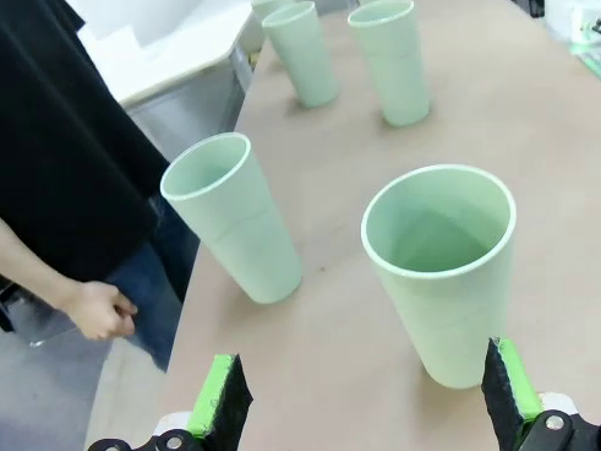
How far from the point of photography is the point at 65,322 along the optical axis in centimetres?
216.6

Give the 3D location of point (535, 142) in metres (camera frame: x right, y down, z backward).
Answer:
(0.284, -0.101, -0.481)

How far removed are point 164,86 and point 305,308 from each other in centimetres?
104.4

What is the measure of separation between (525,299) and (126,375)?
1.772 meters

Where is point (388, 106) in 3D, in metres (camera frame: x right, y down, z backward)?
(0.119, -0.164, -0.586)

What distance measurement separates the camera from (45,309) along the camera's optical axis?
2328mm

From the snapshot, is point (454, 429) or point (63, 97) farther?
point (63, 97)

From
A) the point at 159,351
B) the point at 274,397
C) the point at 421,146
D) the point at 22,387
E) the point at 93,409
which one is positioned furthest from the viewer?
the point at 22,387

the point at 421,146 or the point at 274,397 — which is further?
the point at 421,146

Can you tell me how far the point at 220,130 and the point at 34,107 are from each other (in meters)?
2.457

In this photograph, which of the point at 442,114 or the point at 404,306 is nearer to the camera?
the point at 404,306

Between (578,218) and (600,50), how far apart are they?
71.5 cm

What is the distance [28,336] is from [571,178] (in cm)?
269.9

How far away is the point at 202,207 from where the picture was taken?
1.168 feet

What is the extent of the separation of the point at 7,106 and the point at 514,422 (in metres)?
0.646

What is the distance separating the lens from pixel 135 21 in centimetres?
216.4

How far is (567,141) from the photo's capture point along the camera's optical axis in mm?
462

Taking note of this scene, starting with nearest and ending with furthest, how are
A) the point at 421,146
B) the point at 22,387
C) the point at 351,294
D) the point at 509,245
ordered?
the point at 509,245
the point at 351,294
the point at 421,146
the point at 22,387

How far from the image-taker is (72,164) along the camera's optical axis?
601mm

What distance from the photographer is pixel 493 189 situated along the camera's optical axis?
0.241 meters

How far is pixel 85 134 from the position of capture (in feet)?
2.014

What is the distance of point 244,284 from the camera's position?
0.440 m

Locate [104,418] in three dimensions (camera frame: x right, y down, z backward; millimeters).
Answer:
(-826, 794, -1607)
